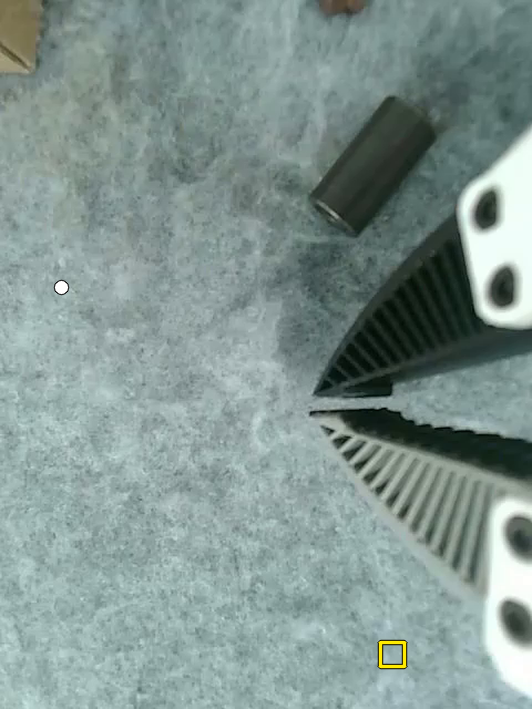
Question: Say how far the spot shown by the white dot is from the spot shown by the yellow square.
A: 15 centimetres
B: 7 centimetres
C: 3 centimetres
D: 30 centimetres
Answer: A

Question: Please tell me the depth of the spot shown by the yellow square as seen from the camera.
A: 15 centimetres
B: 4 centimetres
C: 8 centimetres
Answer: A

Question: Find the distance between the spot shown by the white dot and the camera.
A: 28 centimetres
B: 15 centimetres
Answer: B

